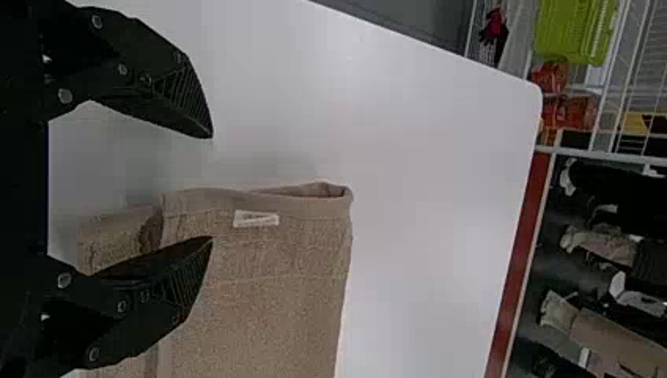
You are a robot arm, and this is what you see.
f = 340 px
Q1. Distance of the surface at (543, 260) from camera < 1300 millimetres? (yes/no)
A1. No

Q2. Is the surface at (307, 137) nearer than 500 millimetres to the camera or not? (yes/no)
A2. Yes

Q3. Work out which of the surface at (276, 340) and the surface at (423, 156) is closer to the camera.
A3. surface at (276, 340)

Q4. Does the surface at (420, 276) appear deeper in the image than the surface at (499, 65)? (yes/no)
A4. No

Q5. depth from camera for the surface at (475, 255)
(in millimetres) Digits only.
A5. 463

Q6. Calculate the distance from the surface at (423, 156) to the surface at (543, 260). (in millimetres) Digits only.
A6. 3384

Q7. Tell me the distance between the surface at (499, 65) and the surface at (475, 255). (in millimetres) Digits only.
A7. 1478

